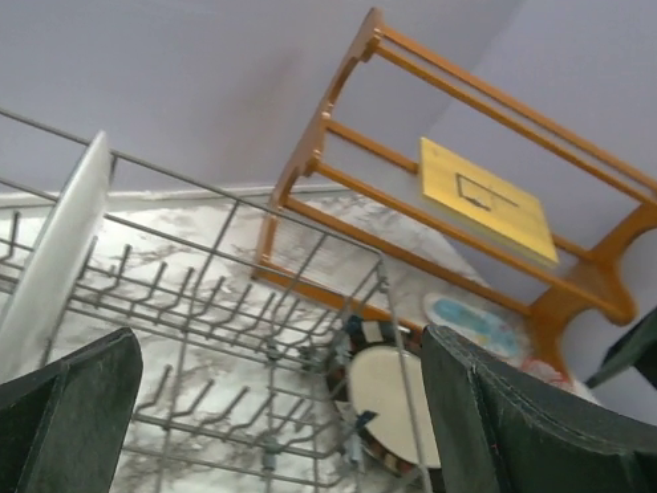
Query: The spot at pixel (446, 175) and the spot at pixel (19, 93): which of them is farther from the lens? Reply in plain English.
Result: The spot at pixel (446, 175) is more distant.
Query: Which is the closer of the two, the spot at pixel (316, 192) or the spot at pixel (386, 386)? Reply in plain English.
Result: the spot at pixel (386, 386)
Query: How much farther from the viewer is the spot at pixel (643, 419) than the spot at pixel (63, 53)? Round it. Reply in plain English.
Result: That's about 13 in.
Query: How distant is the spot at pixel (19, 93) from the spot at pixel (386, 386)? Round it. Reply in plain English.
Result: Best guess: 19 in.
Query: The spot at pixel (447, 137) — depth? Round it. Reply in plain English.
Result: Depth: 40 in.
